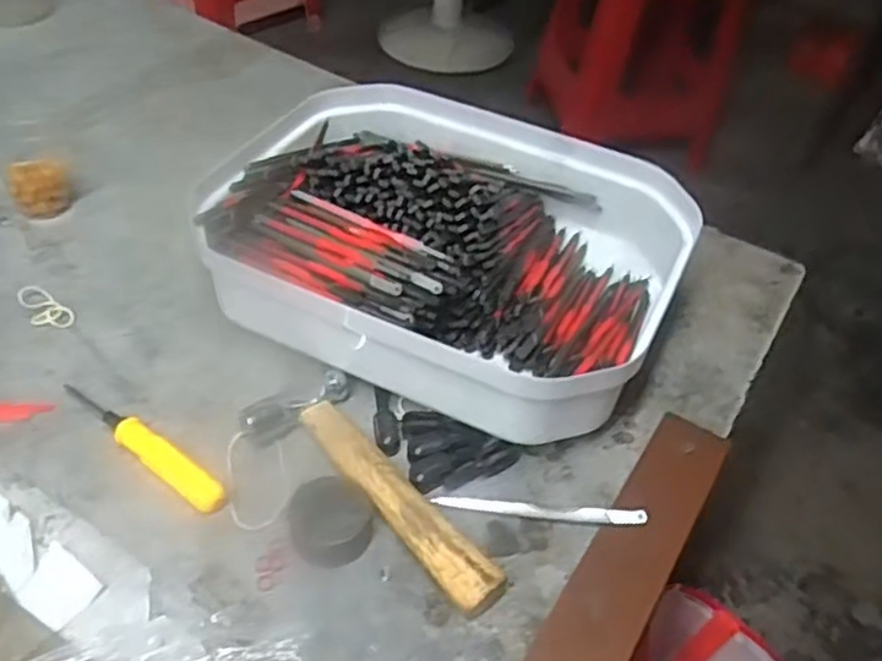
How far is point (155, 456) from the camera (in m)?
0.400
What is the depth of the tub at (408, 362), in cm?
48.5
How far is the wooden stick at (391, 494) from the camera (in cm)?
38.4
